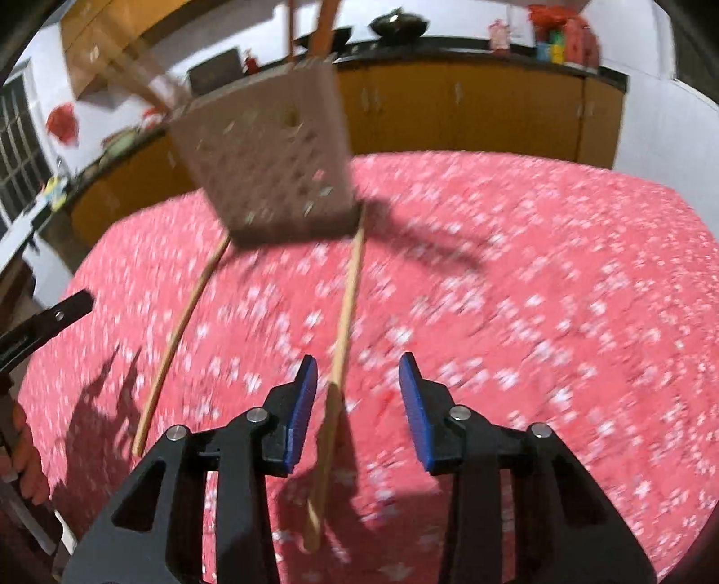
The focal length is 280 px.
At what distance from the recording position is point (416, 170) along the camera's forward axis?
0.294 m

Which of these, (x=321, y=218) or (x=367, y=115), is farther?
(x=367, y=115)

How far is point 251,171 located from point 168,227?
9.27 inches

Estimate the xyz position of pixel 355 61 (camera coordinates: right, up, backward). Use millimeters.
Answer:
(-15, 1012, -906)

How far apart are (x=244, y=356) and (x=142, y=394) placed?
4.01 inches

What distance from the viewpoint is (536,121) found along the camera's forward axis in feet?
3.334

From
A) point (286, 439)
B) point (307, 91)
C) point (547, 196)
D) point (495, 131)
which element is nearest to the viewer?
point (286, 439)

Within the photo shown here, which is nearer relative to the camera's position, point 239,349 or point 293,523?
point 293,523

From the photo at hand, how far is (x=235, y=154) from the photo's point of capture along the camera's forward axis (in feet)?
0.572

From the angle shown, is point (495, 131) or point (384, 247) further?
point (495, 131)

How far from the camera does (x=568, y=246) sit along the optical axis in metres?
0.185

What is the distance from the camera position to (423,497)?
0.100 meters

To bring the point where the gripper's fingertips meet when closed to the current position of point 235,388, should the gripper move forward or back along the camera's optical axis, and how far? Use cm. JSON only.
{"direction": "forward", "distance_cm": 2.4}

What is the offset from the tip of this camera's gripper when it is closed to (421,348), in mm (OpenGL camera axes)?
(34, 4, -24)

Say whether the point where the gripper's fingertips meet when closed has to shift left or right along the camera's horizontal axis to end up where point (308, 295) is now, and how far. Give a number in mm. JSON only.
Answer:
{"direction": "left", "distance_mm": 36}

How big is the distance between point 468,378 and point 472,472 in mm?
87

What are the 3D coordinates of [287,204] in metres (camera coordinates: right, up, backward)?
(-0.058, 0.071, -0.213)

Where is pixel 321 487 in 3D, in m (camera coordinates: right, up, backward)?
(-0.019, -0.095, -0.110)

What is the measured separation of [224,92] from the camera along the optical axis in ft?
0.435

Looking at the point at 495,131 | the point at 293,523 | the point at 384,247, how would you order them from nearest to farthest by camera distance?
the point at 293,523, the point at 384,247, the point at 495,131

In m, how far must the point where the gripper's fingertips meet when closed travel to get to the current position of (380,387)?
0.022

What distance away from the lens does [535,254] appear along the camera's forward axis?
0.185 metres

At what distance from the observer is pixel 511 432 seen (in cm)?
7.1

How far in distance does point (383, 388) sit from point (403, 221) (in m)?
0.148

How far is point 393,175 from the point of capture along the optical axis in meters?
0.291

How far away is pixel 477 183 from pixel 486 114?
1195mm

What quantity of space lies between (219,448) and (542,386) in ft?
0.505
